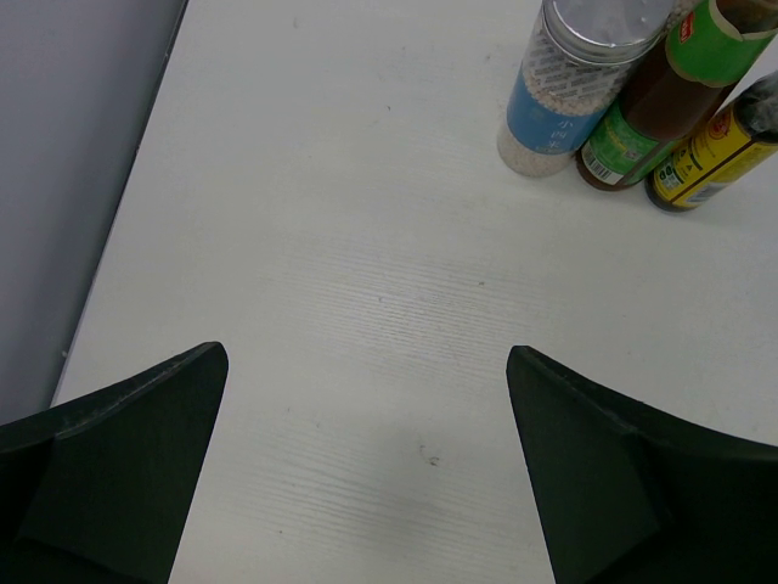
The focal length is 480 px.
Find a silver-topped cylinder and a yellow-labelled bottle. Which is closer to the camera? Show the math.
Silver-topped cylinder: at (565, 85), depth ≈ 24.4 cm
Yellow-labelled bottle: at (711, 152), depth ≈ 27.4 cm
Comparison: 24.4 < 27.4
Closer to the camera: silver-topped cylinder
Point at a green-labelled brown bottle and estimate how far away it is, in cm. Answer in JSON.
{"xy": [632, 134], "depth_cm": 27.9}
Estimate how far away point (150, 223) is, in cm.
36.7
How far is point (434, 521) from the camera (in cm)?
31.7
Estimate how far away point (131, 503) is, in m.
0.096
